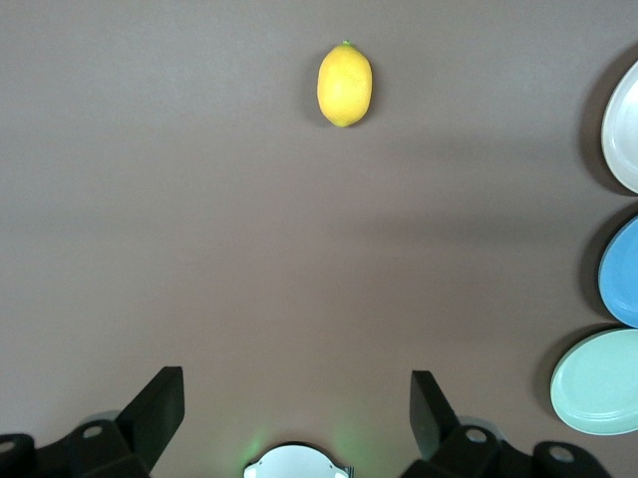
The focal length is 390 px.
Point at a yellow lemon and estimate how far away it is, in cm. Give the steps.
Pixel: (343, 86)
Endpoints: (340, 127), (349, 41)
Size in the image = √((349 − 340)² + (127 − 41)²) = 86 px
Actual size ≈ 9.4 cm
Distance from the camera = focal length × actual size / size in the image = 390 × 9.4 / 86 = 42.6 cm
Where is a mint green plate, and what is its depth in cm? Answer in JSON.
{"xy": [597, 383], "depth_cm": 60.4}
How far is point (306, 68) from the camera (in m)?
0.467
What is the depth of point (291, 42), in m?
0.458
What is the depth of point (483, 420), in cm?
64.8
